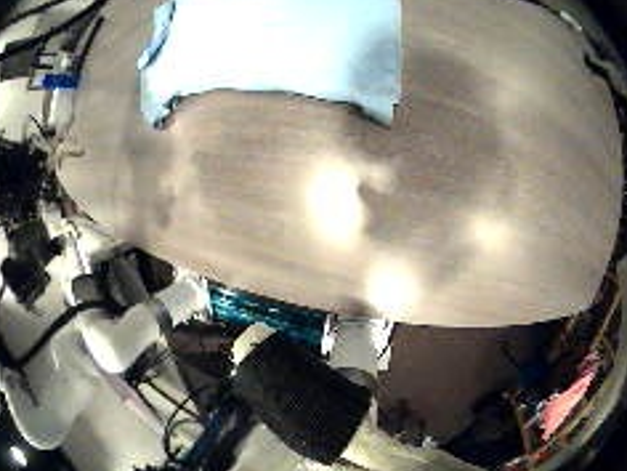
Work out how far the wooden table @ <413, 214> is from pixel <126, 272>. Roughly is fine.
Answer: Around 1.75m
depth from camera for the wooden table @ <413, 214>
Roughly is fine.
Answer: Around 0.25m
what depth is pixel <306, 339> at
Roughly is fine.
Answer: Around 0.46m
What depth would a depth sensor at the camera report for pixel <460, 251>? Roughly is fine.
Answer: Around 0.25m
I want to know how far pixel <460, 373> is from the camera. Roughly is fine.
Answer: Around 1.11m
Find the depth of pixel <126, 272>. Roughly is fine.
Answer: Around 1.10m
